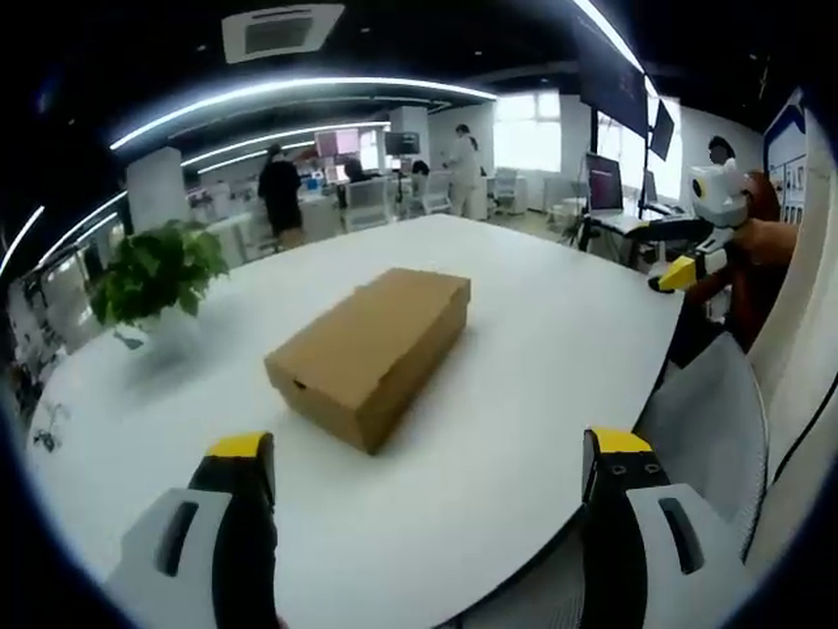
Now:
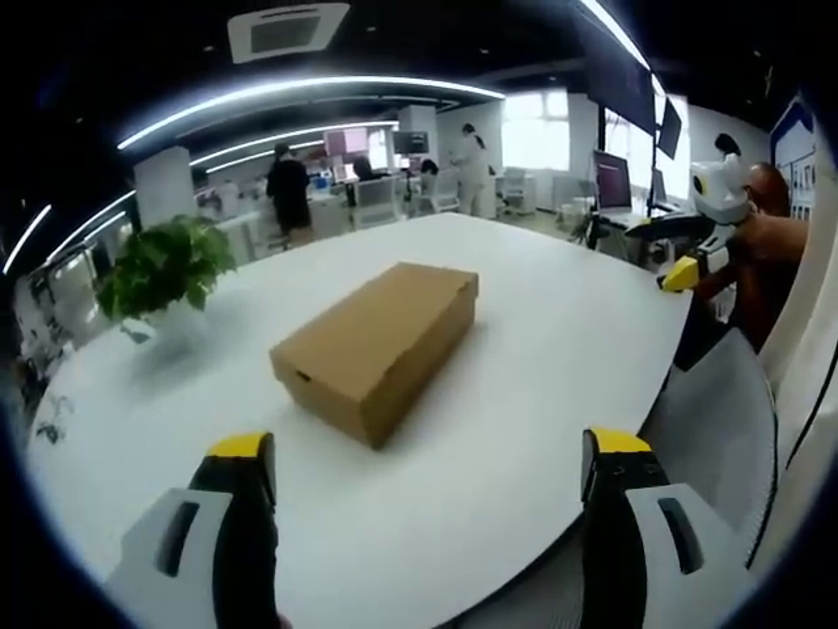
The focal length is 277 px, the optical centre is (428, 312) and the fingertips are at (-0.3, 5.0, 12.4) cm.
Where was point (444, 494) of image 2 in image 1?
[440, 498]
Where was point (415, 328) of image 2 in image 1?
[409, 335]
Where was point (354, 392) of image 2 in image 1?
[349, 399]
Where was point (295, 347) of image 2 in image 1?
[290, 355]
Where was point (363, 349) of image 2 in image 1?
[357, 356]
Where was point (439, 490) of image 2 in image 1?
[434, 494]
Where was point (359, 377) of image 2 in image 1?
[354, 384]
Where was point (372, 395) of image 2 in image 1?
[367, 402]
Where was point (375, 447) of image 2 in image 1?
[370, 452]
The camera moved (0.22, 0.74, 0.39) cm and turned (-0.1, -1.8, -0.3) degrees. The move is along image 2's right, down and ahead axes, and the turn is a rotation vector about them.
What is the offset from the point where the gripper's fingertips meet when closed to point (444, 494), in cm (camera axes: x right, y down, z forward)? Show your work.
Same point in image 1: (440, 498)
Lens distortion: too large to triangulate
Depth by eye ≈ 23.0 cm
Right of the camera ≈ 1.5 cm
Down from the camera ≈ 18.0 cm
From the fingertips = (right, down, depth) - fingertips = (1.5, 18.0, 23.0) - (-0.3, 5.0, 12.4) = (1.8, 13.0, 10.6) cm
Would the fingertips close on that exact spot? no
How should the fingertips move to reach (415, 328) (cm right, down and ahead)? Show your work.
Same point in image 1: (409, 335)
Lens distortion: small
Corrected for the turn = (409, 335) rotated by (0.1, 1.8, 0.3) degrees = (418, 334)
Disparity in y = 334 - 328 = 6 px, too small to triangulate
Depth by eye ≈ 32.6 cm
Right of the camera = (x - centre x) × depth / focal length = (415 - 428) × 32.6 / 277 = -1.5 cm
Down from the camera = (y - centre y) × depth / focal length = (328 - 312) × 32.6 / 277 = 1.9 cm
From the fingertips = (right, down, depth) - fingertips = (-1.5, 1.9, 32.6) - (-0.3, 5.0, 12.4) = (-1.2, -3.1, 20.2) cm
Would the fingertips close on that exact spot? no
